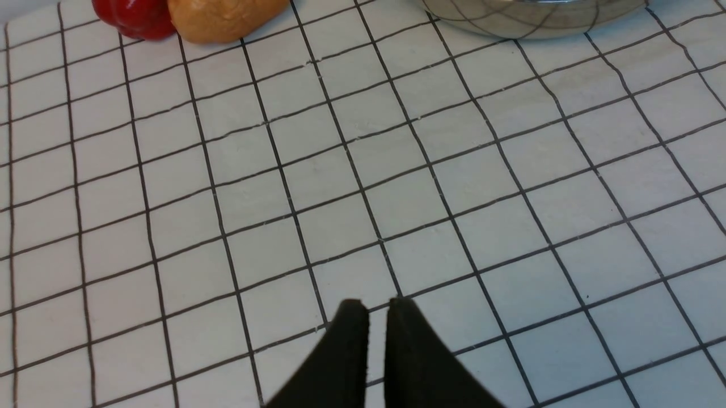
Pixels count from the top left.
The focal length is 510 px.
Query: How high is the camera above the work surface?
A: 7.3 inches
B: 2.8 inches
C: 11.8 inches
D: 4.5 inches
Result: C
